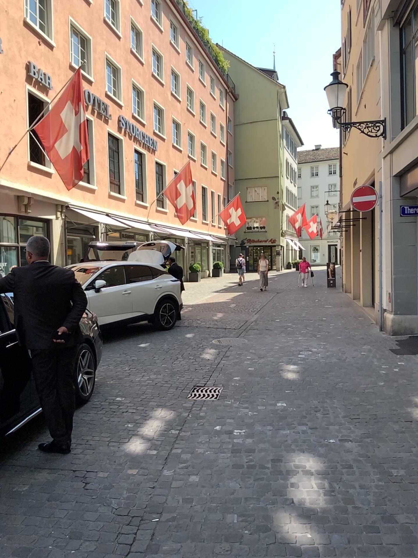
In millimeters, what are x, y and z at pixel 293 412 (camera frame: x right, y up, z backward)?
(862, -1379, -4770)

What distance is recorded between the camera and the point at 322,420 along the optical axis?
4.47 metres

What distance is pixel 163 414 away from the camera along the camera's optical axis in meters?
4.86

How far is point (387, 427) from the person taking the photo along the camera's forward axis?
13.9 ft

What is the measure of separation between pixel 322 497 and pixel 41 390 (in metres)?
2.41

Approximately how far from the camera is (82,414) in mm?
4887

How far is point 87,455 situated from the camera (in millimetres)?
3846

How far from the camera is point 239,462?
3678 mm

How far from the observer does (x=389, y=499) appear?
300 cm

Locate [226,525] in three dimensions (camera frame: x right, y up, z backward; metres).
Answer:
(0.10, -1.49, -2.81)

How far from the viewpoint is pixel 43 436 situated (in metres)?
4.26

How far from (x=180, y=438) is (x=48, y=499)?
53.5 inches

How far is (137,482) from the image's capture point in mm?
3379

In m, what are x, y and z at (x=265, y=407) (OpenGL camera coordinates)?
(0.60, -1.39, -4.97)
